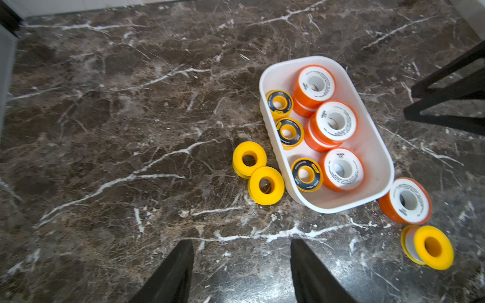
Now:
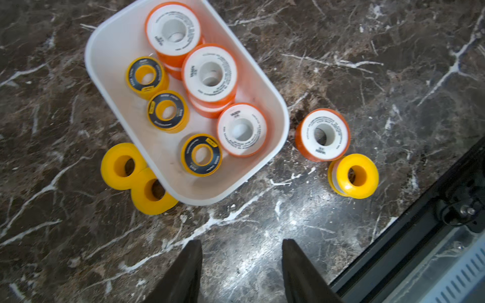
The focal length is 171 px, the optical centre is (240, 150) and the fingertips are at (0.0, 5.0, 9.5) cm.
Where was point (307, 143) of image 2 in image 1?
[393, 201]
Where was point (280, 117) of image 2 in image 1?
[384, 172]
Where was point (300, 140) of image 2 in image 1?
[387, 196]
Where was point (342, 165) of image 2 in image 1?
[420, 232]
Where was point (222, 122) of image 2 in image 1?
[329, 156]
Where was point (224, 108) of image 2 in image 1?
[333, 147]
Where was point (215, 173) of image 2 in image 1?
[312, 192]
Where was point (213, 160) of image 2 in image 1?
[313, 182]
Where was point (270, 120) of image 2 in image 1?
[368, 170]
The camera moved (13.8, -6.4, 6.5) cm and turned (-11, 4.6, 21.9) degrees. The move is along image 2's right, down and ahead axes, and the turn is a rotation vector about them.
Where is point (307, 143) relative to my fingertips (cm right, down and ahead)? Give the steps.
Match in image 1: (393, 201)
Lens distortion: small
With the camera's turn undone = (393, 201) rotated by (11, -4.6, -21.9) degrees = (371, 112)
Shift in x = 371 - 307 = 64 px
Pixels from centre = 371 - 240 = 131 px
Depth = (focal length * move right - pixels from centre * move ahead) / shift = (171 * 13.8 - 131 * 6.5) / 64 = (2359.8 - 851.5) / 64 = 1508.3 / 64 = 23.6 cm
Right of the camera = (x - centre x) * depth / focal length = (307 - 240) * 23.6 / 171 = 9.2 cm
Down from the camera = (y - centre y) * depth / focal length = (143 - 150) * 23.6 / 171 = -1.0 cm
Offset = (right, down, depth) - fingertips = (9.2, -1.0, 23.6) - (0.0, 5.0, 9.5) = (9.2, -6.0, 14.1) cm
Between the fingers? no
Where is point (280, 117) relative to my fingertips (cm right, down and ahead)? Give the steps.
Match in image 1: (384, 172)
Lens distortion: small
With the camera's turn undone = (384, 172) rotated by (11, -4.6, -21.9) degrees = (357, 89)
Shift in x = 357 - 280 = 77 px
Pixels from centre = 357 - 240 = 117 px
Depth = (focal length * move right - pixels from centre * move ahead) / shift = (171 * 13.8 - 117 * 6.5) / 77 = (2359.8 - 760.5) / 77 = 1599.3 / 77 = 20.8 cm
Right of the camera ~ 4.8 cm
Down from the camera ~ -3.8 cm
Offset = (right, down, depth) - fingertips = (4.8, -3.8, 20.8) - (0.0, 5.0, 9.5) = (4.8, -8.8, 11.3) cm
Between the fingers? no
